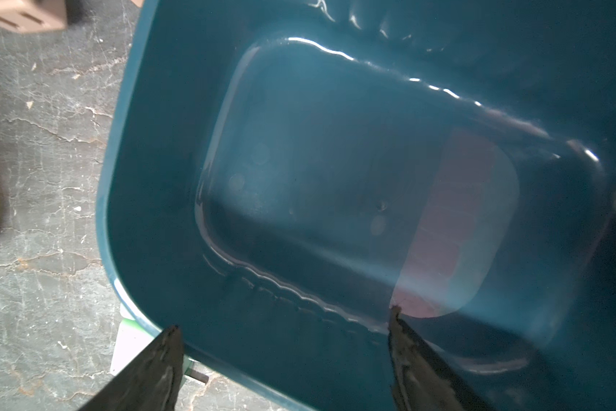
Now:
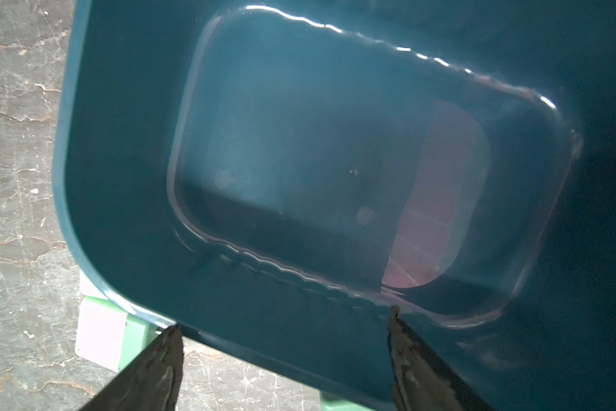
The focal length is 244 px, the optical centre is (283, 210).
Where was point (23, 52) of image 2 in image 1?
[76, 76]
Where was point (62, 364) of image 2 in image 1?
[92, 376]
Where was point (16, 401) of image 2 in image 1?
[45, 407]
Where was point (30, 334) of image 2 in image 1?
[63, 345]
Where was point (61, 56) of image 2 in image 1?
[112, 82]
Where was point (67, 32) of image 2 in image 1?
[120, 59]
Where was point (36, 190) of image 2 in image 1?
[79, 208]
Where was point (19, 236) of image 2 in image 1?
[60, 251]
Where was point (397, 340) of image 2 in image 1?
on the gripper
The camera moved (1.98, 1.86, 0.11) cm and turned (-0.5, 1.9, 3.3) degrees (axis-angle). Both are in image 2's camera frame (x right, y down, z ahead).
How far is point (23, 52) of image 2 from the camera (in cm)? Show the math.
Match in image 1: (76, 76)
Lens distortion: small, but non-square pixels can throw off triangulation
Depth by eye ≈ 16.1 cm
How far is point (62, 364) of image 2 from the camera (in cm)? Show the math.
Match in image 1: (92, 376)
Lens distortion: small, but non-square pixels can throw off triangulation
Depth by eye ≈ 18.6 cm
